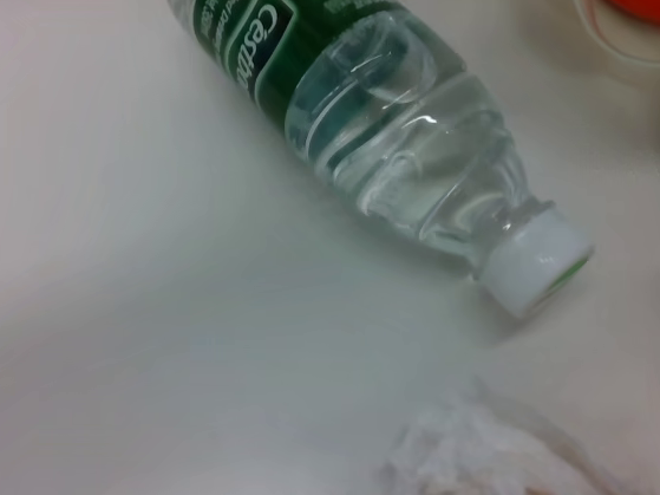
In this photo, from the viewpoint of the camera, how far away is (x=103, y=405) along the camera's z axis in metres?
0.23

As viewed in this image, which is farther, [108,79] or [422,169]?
[108,79]

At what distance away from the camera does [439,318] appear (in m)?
0.24

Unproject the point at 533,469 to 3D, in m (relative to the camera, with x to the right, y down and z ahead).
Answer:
(0.061, 0.067, 0.215)

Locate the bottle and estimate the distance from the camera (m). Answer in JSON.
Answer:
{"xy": [365, 114], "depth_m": 0.209}

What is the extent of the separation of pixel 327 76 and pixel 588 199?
4.26 inches

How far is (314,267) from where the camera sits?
0.25 m

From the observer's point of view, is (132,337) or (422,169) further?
(132,337)

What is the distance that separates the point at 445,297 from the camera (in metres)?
0.24

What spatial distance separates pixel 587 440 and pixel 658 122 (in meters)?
0.13

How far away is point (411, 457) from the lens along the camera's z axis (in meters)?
0.22

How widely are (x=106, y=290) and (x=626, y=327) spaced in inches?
6.83

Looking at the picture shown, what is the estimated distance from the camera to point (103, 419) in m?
0.23

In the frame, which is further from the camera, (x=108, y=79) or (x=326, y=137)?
(x=108, y=79)

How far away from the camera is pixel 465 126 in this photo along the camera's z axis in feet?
0.68

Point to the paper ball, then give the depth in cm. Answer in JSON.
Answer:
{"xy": [495, 467], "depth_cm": 21.5}

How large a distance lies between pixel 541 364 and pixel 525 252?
0.05m

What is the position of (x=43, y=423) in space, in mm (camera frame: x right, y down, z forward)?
(-88, 54, 226)

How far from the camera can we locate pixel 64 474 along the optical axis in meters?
0.22
